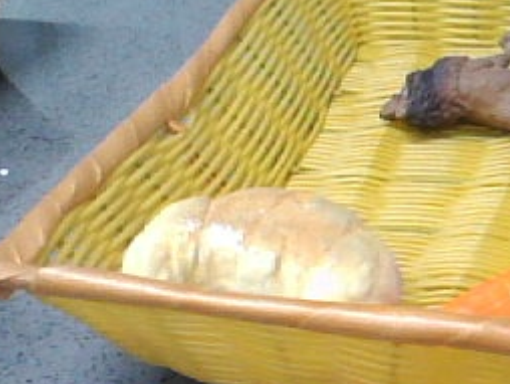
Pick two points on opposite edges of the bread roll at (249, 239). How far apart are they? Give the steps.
Real span ≈ 8.8 cm
Edges: (144, 229), (392, 253)
Span in the image = √((392 − 144)² + (253 − 229)²) = 249 px
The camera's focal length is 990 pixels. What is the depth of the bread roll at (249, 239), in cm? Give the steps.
Depth = focal length × real span / span in the image = 990 × 8.8 / 249 = 35.0 cm
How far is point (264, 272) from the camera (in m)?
0.332
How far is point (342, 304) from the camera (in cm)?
28.7
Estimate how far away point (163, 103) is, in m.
0.433
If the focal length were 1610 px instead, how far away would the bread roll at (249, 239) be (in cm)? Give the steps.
Depth = focal length × real span / span in the image = 1610 × 8.8 / 249 = 56.9 cm
